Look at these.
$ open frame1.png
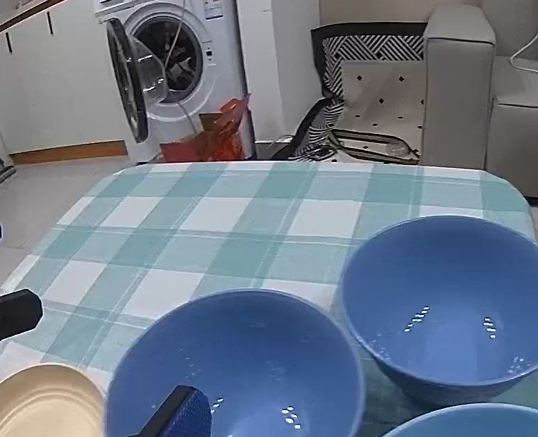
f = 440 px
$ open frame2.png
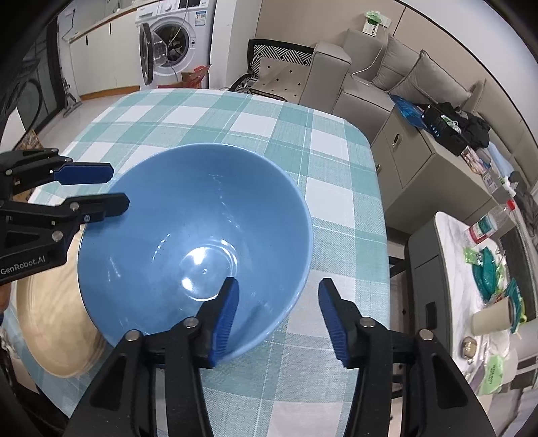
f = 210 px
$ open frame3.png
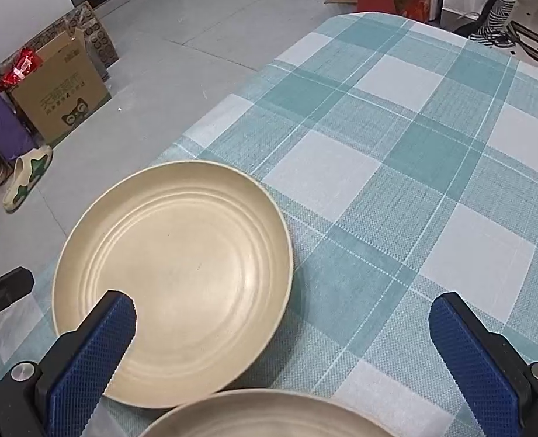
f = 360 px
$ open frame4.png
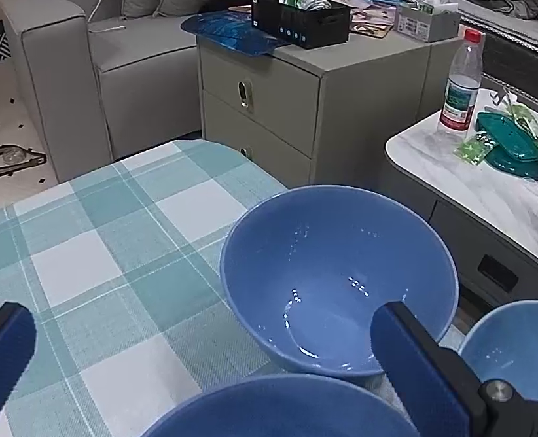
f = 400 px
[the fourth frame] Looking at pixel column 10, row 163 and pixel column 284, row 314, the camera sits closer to pixel column 284, row 314.
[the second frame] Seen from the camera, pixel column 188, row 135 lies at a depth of 0.31 m.
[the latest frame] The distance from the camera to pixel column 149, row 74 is 1.04 m.
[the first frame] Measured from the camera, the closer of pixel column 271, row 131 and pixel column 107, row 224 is pixel column 107, row 224.
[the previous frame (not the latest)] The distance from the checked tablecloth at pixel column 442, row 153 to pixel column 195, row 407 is 0.28 m.
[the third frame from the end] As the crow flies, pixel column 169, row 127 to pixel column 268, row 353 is 0.40 m.
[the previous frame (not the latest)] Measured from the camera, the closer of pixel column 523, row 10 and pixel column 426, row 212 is pixel column 426, row 212.
